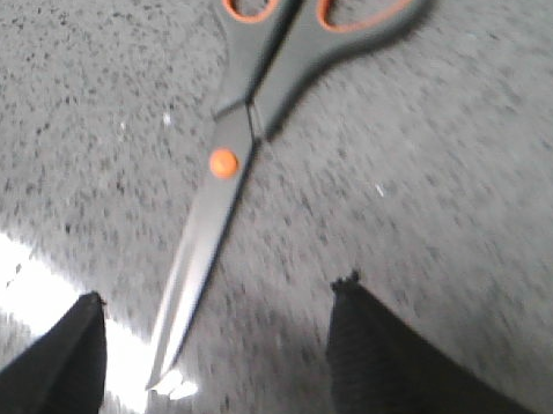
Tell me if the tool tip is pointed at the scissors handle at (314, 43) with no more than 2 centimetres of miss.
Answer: nope
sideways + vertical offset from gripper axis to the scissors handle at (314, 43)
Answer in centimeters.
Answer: 3.6 to the right / 4.3 up
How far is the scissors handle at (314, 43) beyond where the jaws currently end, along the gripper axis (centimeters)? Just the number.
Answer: 11.8
